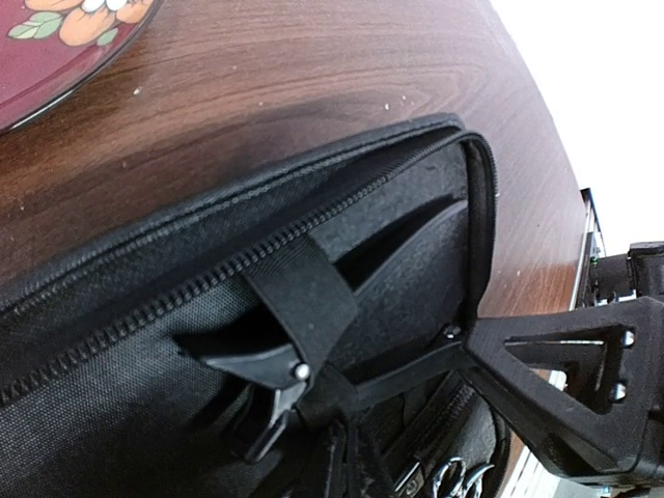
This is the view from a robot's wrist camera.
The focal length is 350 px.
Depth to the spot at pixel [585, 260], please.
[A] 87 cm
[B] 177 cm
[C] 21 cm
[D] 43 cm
D
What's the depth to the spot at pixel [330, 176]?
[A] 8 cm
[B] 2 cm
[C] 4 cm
A
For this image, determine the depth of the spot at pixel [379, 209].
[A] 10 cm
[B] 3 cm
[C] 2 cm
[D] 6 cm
A
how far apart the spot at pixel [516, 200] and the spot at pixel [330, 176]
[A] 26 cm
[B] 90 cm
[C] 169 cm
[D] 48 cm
A
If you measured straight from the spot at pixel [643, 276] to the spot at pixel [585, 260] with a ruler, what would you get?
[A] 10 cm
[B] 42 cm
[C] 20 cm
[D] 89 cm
A
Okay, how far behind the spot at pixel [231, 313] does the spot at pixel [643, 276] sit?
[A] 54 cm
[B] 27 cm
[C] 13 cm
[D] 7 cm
B
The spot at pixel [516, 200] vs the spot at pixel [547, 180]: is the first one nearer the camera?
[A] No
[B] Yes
B
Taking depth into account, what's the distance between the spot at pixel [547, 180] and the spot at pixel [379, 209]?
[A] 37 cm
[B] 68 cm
A
